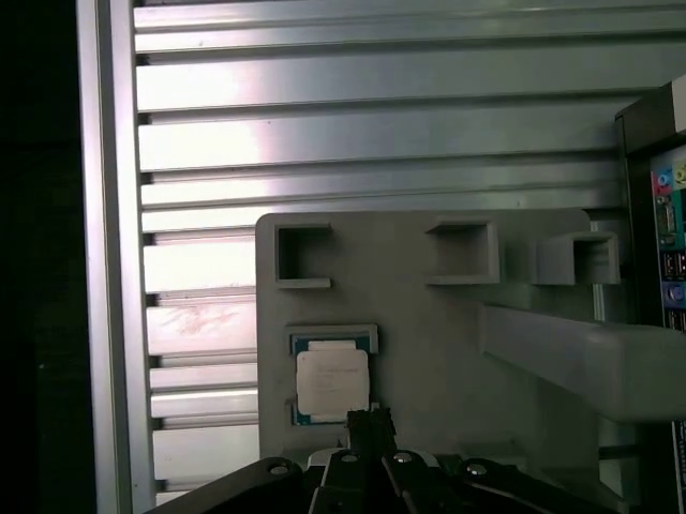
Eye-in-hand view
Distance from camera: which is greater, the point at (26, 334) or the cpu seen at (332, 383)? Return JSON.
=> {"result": "point at (26, 334)"}
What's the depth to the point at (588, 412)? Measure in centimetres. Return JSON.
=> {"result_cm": 27.2}
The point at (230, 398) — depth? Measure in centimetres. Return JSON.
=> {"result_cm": 27.2}
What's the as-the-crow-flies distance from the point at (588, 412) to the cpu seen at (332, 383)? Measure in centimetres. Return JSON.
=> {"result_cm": 16.8}
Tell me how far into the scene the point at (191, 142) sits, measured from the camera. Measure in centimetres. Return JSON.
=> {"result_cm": 27.6}
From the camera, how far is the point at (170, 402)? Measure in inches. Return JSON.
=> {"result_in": 10.7}
